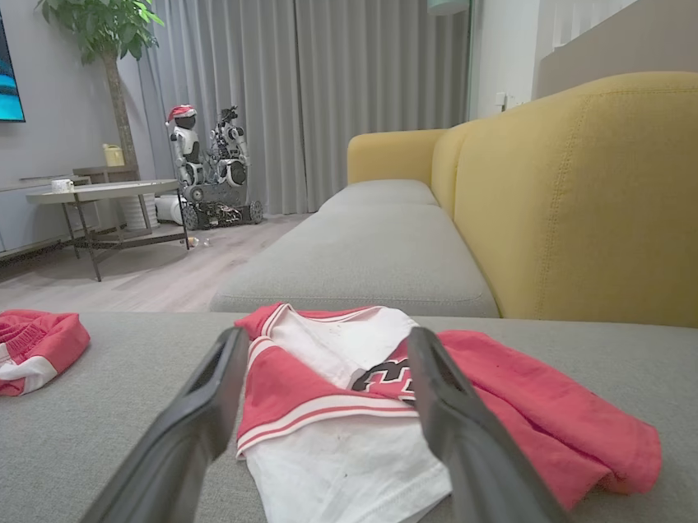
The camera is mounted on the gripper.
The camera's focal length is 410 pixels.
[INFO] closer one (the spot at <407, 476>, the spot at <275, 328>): the spot at <407, 476>
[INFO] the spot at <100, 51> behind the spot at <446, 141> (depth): 92 cm
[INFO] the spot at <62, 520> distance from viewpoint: 24 cm
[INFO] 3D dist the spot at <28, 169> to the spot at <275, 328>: 309 cm
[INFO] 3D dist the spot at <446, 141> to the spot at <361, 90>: 176 cm
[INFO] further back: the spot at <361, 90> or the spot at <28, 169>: the spot at <361, 90>
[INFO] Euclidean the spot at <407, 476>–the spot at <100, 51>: 386 cm
